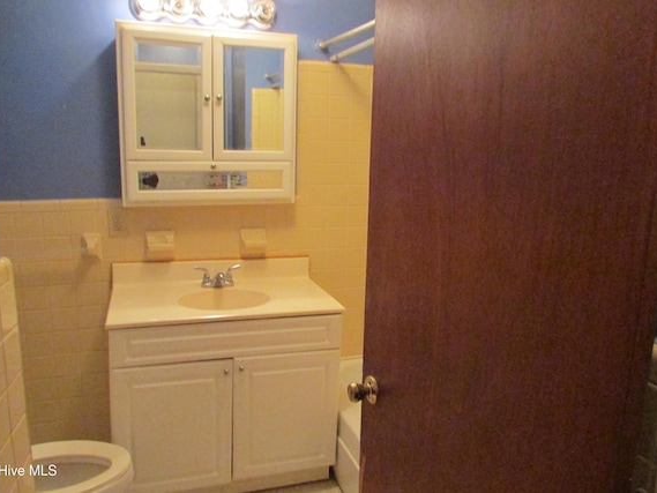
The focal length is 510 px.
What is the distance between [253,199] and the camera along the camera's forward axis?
2274 mm

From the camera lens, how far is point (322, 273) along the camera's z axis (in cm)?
253

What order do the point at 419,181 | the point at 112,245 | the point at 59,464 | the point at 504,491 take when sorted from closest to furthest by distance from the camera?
the point at 504,491, the point at 419,181, the point at 59,464, the point at 112,245

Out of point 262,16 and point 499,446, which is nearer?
point 499,446

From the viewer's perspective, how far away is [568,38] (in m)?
0.59

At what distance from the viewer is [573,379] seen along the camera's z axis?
2.01 ft

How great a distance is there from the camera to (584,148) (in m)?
0.58

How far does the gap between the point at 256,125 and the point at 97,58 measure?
69 centimetres

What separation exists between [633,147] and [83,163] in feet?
6.80

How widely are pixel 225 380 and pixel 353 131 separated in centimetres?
130

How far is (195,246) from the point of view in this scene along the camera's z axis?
2.31 meters

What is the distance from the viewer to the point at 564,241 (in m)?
0.62

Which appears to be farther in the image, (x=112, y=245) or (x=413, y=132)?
(x=112, y=245)

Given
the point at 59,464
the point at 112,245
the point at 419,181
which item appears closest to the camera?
the point at 419,181

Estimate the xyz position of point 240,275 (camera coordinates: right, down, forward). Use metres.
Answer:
(-0.41, 0.14, 2.38)

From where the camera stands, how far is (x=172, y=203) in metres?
2.16

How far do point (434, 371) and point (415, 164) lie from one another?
37cm

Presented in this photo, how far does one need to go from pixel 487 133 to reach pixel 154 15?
71.3 inches

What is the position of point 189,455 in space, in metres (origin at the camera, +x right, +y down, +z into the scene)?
(-0.54, 0.81, 1.96)

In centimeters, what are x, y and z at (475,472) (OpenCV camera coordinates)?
(23, 35, 79)

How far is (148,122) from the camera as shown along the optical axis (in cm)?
209

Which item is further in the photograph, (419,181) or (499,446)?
(419,181)

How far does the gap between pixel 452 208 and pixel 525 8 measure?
30cm
